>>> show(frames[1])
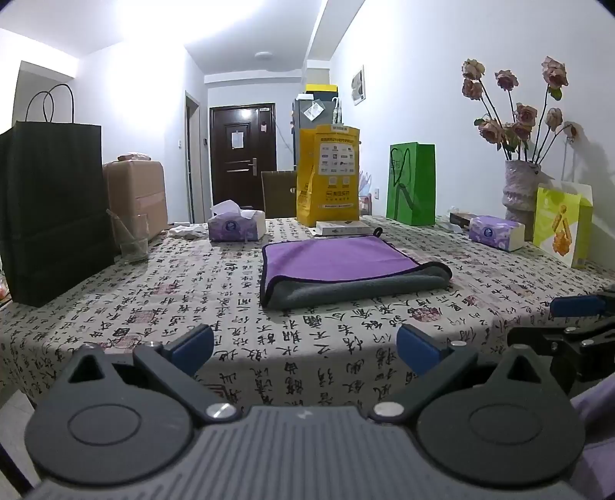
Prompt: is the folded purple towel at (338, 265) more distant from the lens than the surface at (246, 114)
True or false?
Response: false

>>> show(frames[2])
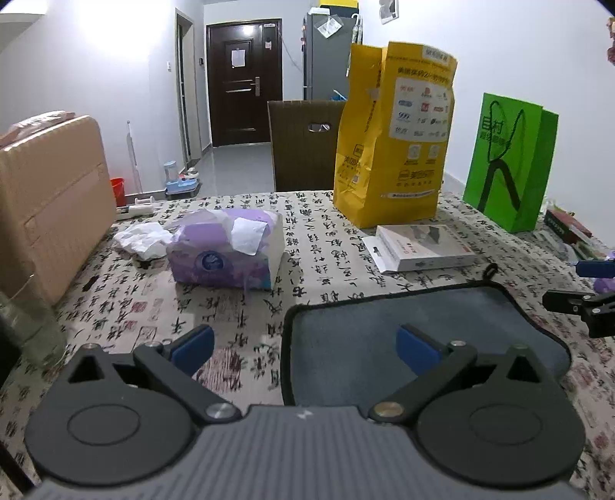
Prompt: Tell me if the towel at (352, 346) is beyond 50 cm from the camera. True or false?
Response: false

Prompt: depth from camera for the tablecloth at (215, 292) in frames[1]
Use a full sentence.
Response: The depth of the tablecloth at (215, 292) in frames[1] is 41.6 cm.

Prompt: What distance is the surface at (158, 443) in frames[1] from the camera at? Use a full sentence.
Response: The surface at (158, 443) in frames[1] lies at roughly 4.4 cm from the camera.

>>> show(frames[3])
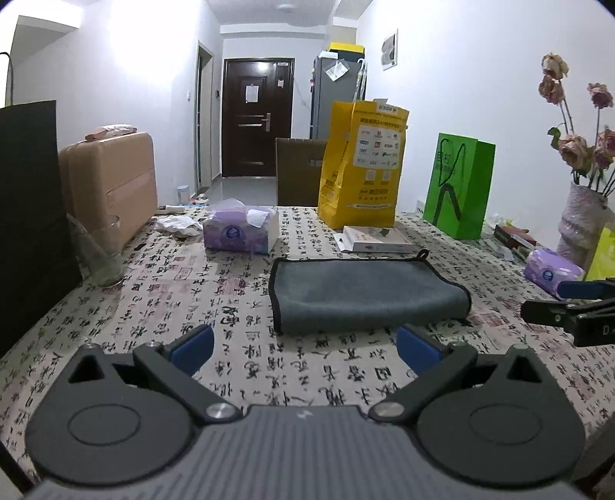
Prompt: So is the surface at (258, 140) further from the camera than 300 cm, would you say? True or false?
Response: true

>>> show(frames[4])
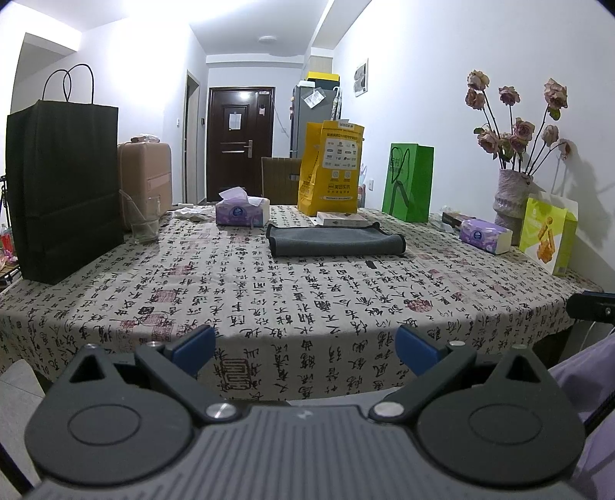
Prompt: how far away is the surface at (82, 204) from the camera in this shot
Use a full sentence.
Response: From the viewpoint of this photo, the surface at (82, 204) is 42.3 cm away.

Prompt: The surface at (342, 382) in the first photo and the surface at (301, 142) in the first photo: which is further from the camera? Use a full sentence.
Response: Given the surface at (342, 382) in the first photo and the surface at (301, 142) in the first photo, the farther one from the lens is the surface at (301, 142) in the first photo.

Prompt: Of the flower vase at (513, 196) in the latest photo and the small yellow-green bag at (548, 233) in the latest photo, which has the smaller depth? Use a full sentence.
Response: For the flower vase at (513, 196) in the latest photo versus the small yellow-green bag at (548, 233) in the latest photo, closer to the camera is the small yellow-green bag.

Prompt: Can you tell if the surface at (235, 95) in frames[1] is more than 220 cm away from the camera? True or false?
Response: true

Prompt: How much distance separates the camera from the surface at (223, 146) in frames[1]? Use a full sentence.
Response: The estimated depth of the surface at (223, 146) in frames[1] from the camera is 463.4 cm.

